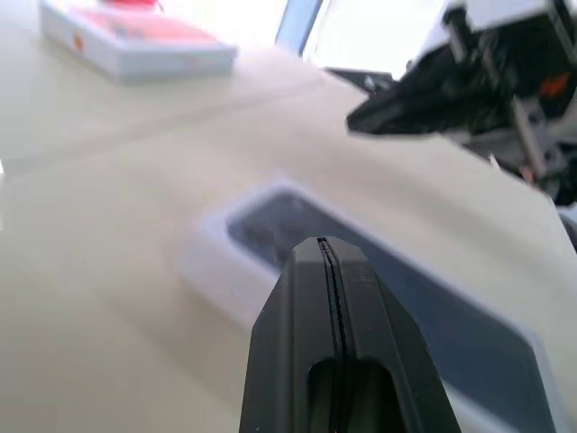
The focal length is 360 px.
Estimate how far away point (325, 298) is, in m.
0.067
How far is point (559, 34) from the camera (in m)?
0.171
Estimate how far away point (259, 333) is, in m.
0.065
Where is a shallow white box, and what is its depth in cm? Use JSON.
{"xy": [109, 32], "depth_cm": 28.3}
